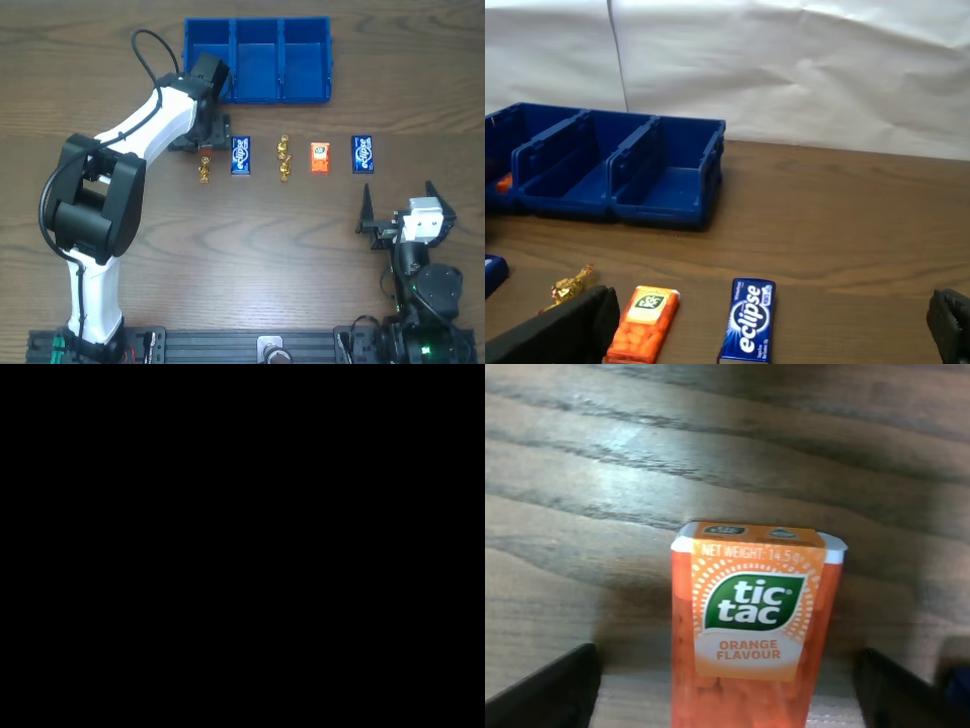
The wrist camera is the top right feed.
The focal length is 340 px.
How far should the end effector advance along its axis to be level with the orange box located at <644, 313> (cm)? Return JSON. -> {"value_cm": 11}
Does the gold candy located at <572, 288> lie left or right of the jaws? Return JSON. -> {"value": "left"}
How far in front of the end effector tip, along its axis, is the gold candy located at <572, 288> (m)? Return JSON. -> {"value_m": 0.13}
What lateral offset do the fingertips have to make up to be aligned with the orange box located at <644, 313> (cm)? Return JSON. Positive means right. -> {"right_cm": -11}
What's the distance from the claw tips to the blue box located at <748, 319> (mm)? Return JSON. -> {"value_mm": 180}
